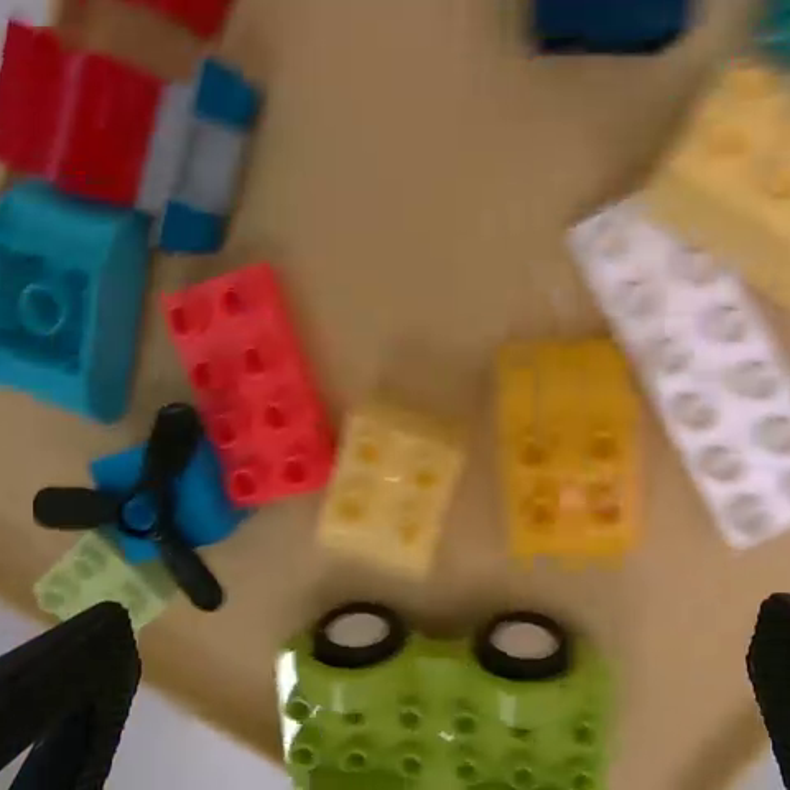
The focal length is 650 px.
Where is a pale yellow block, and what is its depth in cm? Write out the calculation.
Position in the image: (392, 487)
Endpoints: (368, 560), (414, 414)
Size in the image = sqrt((414 - 368)^2 + (560 - 414)^2) = 153 px
Actual size ≈ 4.1 cm
Distance = focal length * actual size / size in the image = 650 * 4.1 / 153 = 17.4 cm
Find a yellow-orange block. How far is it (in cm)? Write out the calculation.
Position in the image: (570, 450)
Endpoints: (568, 341), (568, 557)
Size in the image = 557 - 341 = 216 px
Actual size ≈ 5.5 cm
Distance = focal length * actual size / size in the image = 650 * 5.5 / 216 = 16.6 cm
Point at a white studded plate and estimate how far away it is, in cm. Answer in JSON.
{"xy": [710, 371], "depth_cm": 16.1}
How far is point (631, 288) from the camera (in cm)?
15.8
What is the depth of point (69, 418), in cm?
19.9
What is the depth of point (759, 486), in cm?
16.5
